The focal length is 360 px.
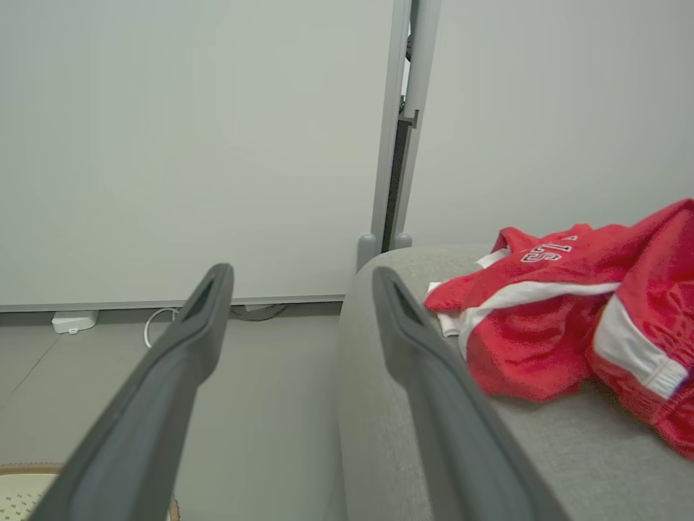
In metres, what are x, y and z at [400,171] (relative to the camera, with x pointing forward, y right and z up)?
(0.736, 0.106, 0.183)

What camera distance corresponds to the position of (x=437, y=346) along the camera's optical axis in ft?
0.264

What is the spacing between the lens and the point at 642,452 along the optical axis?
241 millimetres

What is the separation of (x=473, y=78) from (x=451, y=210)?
259 millimetres

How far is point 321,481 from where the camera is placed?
0.553m

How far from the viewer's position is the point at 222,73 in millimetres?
581

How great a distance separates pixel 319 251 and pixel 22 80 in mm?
631

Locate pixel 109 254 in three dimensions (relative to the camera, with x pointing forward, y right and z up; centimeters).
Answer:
(70.5, -51.6, 1.3)

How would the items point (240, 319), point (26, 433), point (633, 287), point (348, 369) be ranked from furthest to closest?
point (240, 319)
point (26, 433)
point (348, 369)
point (633, 287)

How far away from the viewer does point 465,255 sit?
1.599 feet

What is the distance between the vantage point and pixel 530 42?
63.4 centimetres

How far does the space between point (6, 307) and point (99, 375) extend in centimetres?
31.5

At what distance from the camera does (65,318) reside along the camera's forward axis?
770mm

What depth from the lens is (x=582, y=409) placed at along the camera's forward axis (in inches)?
10.55

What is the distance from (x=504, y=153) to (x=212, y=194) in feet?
1.939

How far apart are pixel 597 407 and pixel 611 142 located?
688mm

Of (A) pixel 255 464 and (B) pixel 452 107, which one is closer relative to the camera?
(A) pixel 255 464

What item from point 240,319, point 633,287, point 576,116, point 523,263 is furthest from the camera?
point 240,319

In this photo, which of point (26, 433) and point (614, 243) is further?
point (26, 433)

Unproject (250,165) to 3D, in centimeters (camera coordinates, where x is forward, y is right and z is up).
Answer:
(66.7, -19.0, 18.5)

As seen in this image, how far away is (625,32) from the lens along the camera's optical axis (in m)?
0.644

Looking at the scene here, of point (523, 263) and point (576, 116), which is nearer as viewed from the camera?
point (523, 263)

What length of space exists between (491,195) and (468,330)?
56.9 centimetres
